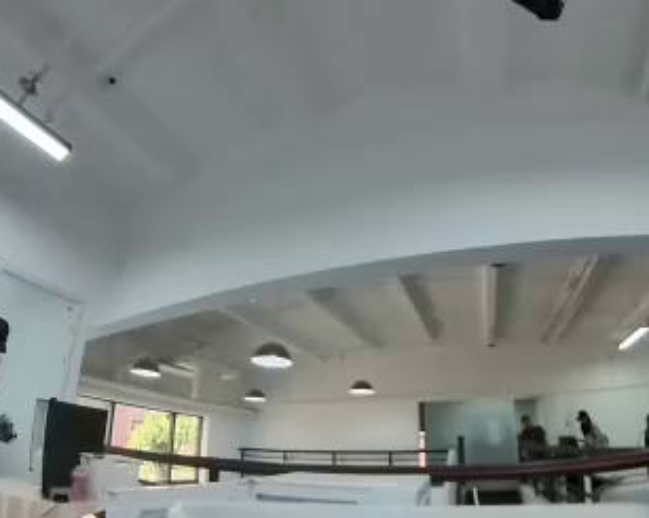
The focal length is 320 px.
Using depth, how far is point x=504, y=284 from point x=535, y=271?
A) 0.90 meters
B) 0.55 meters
B
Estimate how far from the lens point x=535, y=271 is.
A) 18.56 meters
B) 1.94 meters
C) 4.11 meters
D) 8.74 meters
C
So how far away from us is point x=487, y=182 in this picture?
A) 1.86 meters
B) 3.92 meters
A
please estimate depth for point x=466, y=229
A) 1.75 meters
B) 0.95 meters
A
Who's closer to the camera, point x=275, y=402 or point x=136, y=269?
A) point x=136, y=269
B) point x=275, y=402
A
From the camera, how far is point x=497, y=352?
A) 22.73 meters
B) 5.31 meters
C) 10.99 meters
B
